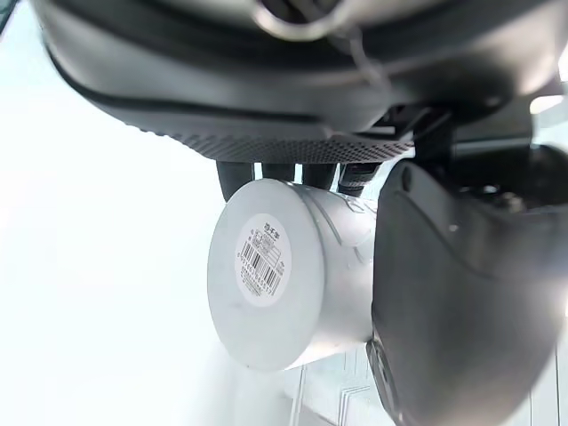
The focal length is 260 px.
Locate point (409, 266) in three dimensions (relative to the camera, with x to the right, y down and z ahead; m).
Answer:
(0.026, 0.011, 0.053)

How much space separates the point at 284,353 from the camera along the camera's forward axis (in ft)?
0.264

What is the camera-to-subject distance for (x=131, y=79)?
5.0cm

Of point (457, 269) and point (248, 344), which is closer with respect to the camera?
point (457, 269)

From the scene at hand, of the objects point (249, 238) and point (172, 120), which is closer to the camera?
point (172, 120)

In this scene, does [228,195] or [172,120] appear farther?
[228,195]

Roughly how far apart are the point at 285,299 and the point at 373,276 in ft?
0.098

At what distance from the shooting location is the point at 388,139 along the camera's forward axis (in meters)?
0.066

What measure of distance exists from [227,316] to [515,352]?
0.290 ft

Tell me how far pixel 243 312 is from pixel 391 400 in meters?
0.055

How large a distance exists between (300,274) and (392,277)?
30 mm

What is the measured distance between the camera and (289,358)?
79 millimetres

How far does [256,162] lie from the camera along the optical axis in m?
0.104

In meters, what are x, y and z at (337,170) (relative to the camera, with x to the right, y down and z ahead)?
(0.024, -0.019, 0.120)

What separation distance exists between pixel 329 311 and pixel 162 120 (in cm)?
6.5

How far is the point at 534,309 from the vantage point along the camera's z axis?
0.040 m

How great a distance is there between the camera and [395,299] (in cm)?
5.9

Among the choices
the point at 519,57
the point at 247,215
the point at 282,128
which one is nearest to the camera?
the point at 519,57

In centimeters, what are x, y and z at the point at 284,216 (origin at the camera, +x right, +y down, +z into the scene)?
(0.0, 0.1, 8.9)

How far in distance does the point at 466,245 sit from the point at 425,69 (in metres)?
0.028

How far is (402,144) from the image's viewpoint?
0.226ft

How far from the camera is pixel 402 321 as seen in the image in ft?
0.188

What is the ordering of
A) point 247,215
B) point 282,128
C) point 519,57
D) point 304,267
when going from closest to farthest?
1. point 519,57
2. point 282,128
3. point 304,267
4. point 247,215
